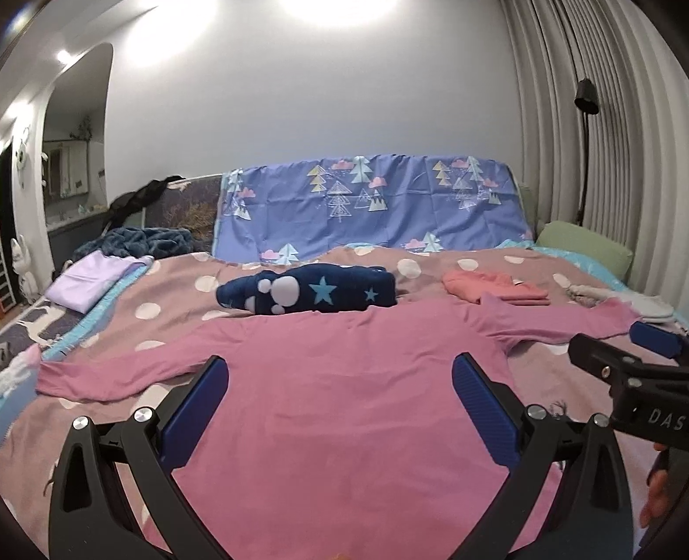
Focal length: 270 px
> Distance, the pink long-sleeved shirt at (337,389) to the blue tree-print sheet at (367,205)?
Best guess: 94.9cm.
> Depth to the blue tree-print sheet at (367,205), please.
It's 113.3cm away.
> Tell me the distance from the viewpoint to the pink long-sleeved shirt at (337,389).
30.6cm from the camera.
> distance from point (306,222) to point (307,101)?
Roughly 70.6cm in a straight line.
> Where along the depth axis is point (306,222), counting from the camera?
It's 112.1cm away.
